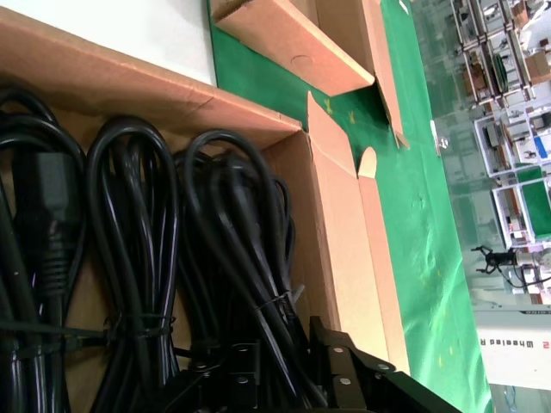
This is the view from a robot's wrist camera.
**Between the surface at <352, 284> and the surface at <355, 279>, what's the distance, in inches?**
Best guess: 0.6 in.

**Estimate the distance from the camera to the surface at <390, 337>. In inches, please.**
Looks like 14.4 in.

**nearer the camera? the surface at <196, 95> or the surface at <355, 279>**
Should be the surface at <196, 95>.

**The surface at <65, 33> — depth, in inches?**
4.9 in from the camera.

